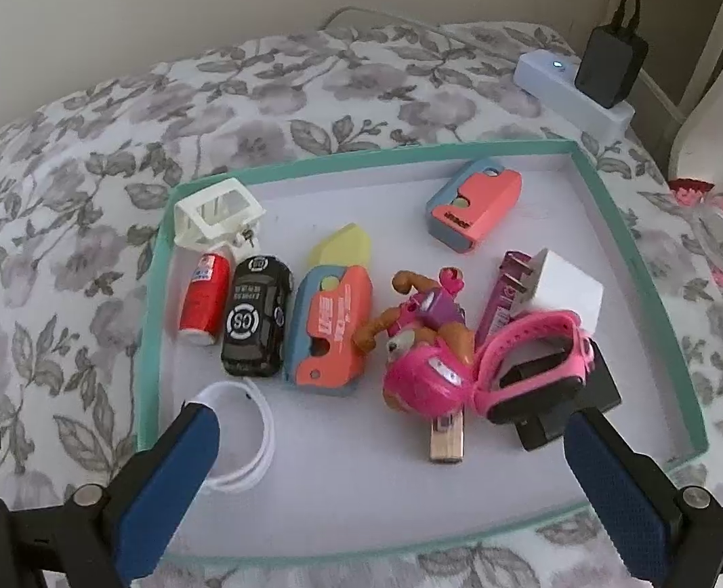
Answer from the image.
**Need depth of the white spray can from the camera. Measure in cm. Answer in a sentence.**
I can't answer that: there isn't a white spray can in the photo.

**Work out whether the red can or the surface at (641, 114) is the more distant one. Answer in a sentence.**
The farther one is the surface at (641, 114).

**Locate the black toy car and estimate the distance from the camera (cm).**
(256, 326), 20.8cm

**At which pixel can you see a coral-and-blue toy, and how far away, in cm?**
(331, 333), 21.1cm

**How far off is the surface at (528, 43) from the surface at (350, 262)? Measure in cm. Tell me briefly.**
36.5cm or so.

**Which is at less depth: the shallow teal-rimmed tray seen at (612, 217) or the surface at (567, 410)? Tell me briefly.**
Looks like the surface at (567, 410).

